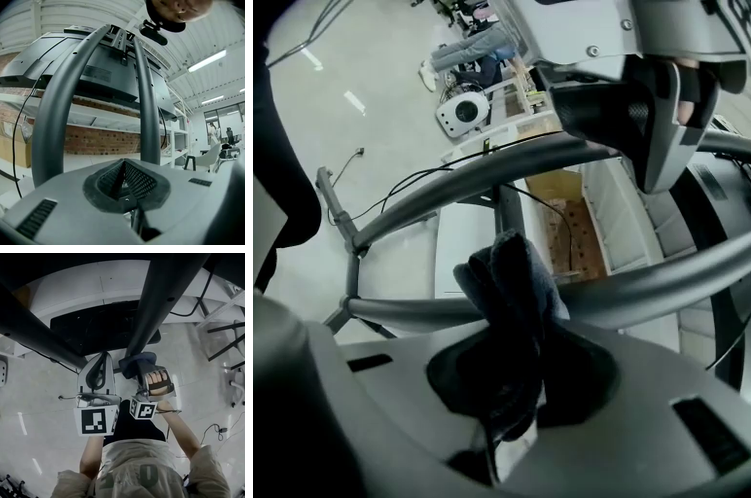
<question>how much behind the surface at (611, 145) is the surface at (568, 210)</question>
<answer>1.089 m</answer>
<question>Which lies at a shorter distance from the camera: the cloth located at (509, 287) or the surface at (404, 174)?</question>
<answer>the cloth located at (509, 287)</answer>
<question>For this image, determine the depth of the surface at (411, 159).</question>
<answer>0.813 m</answer>
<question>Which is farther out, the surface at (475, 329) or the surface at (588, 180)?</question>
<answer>the surface at (588, 180)</answer>
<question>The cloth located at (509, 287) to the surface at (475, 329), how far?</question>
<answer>0.034 m</answer>
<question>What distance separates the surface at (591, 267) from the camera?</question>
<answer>0.970 m</answer>
